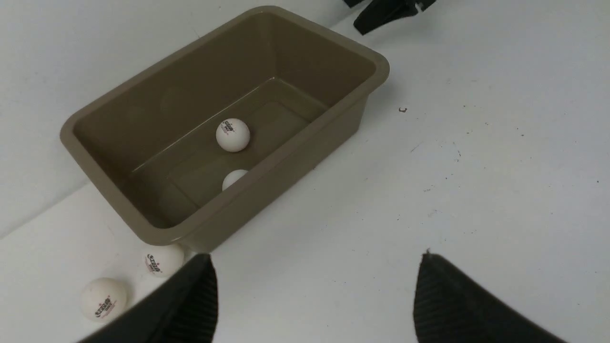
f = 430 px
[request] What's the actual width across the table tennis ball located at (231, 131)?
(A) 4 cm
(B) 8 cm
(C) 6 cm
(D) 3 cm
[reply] A
